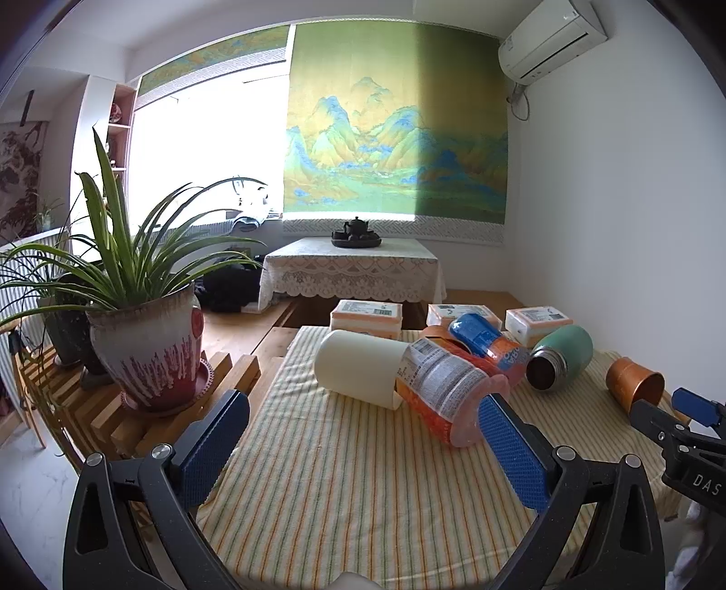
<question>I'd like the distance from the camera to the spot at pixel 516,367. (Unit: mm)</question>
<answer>301 mm</answer>
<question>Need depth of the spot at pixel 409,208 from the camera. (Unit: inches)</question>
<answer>65.0 in</answer>
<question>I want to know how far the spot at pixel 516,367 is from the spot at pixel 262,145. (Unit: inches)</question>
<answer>97.2 in</answer>
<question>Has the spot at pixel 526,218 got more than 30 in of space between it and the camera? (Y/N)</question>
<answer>Y</answer>
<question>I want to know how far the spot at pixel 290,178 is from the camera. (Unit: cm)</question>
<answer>160.0 cm</answer>
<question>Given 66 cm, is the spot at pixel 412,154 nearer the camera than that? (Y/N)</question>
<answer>N</answer>
